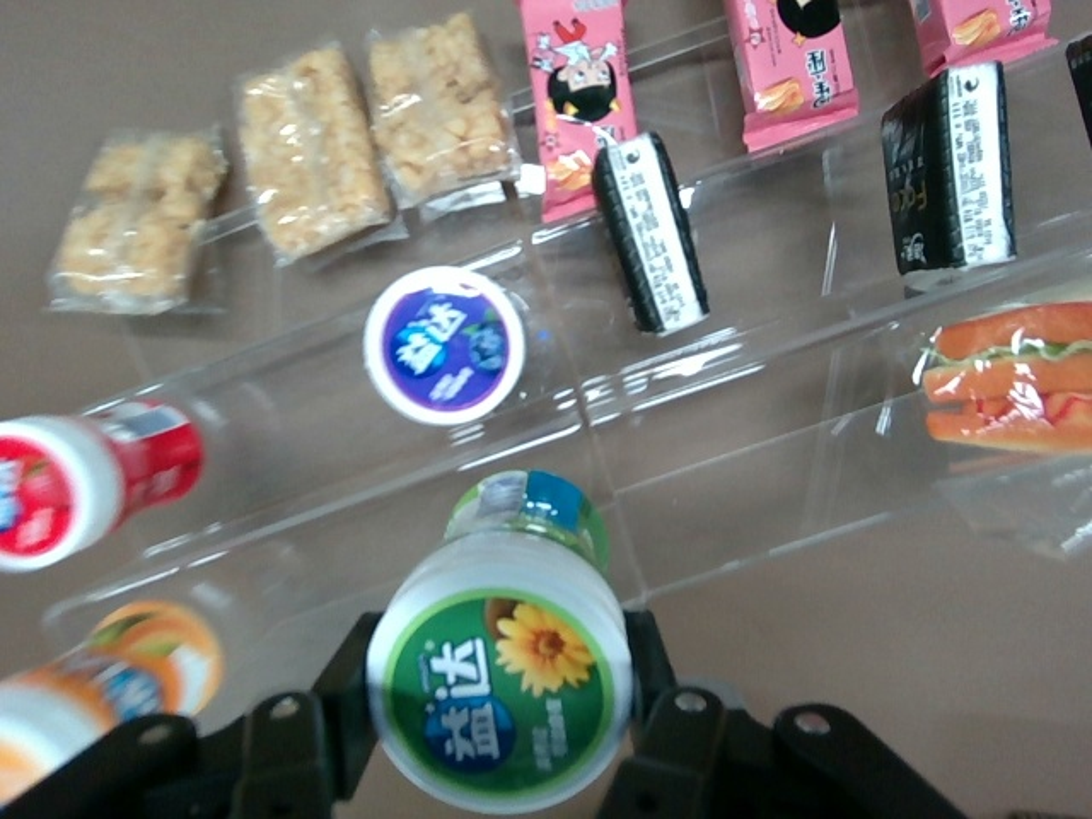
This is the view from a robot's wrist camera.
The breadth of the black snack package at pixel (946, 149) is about 46 mm.
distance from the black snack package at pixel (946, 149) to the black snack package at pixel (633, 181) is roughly 119 mm
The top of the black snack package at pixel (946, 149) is 144 mm above the tabletop.
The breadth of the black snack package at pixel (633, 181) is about 28 mm.
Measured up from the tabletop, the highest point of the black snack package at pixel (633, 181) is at 144 mm.
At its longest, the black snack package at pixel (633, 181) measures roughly 72 mm.
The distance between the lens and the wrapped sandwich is 211 mm.
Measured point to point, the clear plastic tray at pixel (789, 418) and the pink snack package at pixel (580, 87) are 222 mm apart.
